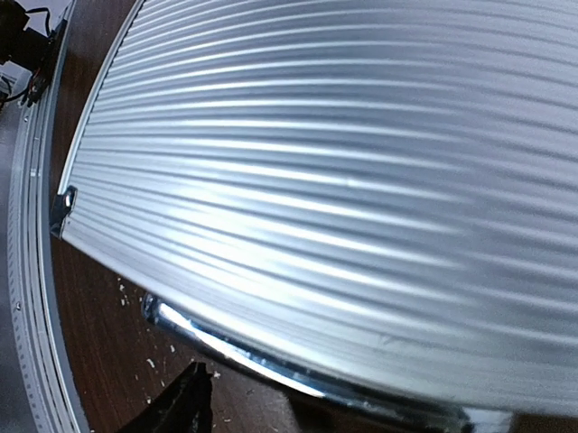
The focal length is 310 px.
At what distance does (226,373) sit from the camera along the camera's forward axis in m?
0.12

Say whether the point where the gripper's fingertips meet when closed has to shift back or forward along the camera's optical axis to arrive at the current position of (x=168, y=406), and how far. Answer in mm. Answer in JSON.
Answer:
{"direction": "back", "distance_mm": 30}

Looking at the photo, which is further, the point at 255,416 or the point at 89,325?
the point at 89,325

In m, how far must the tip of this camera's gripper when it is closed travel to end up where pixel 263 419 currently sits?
0.04

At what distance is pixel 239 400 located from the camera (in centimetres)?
11.5

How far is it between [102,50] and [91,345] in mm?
280

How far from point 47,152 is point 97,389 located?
0.822 ft

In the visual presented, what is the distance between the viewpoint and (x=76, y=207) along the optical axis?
0.08 m

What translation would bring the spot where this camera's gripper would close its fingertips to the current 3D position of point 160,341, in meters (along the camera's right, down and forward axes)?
(-0.070, 0.011, 0.047)

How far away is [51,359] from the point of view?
0.19 metres

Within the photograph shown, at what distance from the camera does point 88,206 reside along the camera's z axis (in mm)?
79

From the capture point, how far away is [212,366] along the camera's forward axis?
0.12m

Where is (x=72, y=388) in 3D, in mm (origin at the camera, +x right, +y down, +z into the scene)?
(-176, 138, 172)

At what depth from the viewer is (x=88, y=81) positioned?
0.24 meters

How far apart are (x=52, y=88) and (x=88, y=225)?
0.38 metres

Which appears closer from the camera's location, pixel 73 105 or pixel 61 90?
pixel 73 105

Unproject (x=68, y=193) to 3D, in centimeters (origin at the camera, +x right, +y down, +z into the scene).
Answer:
(-7.8, -0.7, 8.6)

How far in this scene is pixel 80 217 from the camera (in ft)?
0.26

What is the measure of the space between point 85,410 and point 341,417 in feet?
0.66

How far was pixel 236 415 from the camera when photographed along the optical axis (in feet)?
0.38

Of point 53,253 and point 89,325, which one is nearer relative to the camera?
point 89,325

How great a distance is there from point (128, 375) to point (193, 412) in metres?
0.10

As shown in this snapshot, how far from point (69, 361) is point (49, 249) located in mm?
101

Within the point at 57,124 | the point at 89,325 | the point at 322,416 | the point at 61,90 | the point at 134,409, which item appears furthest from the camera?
the point at 61,90

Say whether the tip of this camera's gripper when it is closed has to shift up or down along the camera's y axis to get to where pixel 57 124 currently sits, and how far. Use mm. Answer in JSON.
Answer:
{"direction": "up", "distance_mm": 153}

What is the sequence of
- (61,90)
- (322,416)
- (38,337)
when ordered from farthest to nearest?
(61,90)
(38,337)
(322,416)

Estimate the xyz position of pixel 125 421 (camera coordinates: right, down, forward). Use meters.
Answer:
(-0.106, 0.131, 0.142)
